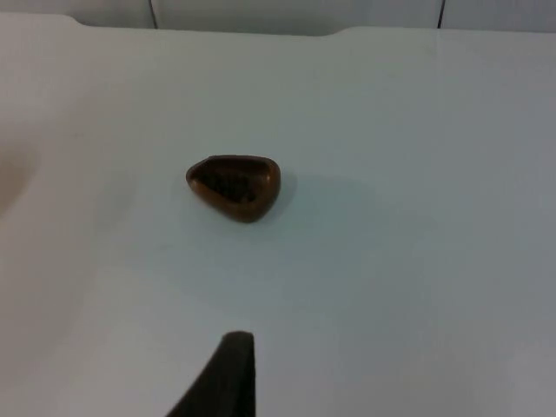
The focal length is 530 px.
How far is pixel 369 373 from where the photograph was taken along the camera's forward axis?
15.96 inches

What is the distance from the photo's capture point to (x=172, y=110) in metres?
0.629

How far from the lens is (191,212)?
52.2 cm

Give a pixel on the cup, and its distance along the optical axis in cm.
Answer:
[234, 185], 52.6 cm

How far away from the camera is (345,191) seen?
1.740ft

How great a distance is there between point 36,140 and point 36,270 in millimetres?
189

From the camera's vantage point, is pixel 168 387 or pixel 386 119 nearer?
pixel 168 387

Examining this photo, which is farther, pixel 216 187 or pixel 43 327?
pixel 216 187

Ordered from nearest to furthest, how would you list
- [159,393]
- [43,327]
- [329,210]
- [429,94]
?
[159,393], [43,327], [329,210], [429,94]

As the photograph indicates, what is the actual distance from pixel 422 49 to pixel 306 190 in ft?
0.955

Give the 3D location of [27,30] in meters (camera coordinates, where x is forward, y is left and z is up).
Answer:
(0.762, 0.356, 0.276)

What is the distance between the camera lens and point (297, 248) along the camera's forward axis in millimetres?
487

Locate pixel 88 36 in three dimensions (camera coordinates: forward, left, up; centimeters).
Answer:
(74.5, 26.3, 26.1)

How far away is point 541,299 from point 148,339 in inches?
12.75

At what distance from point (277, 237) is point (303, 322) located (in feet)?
0.306

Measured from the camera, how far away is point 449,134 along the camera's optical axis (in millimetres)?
579

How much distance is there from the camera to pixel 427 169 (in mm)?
545

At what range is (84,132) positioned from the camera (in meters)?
0.609
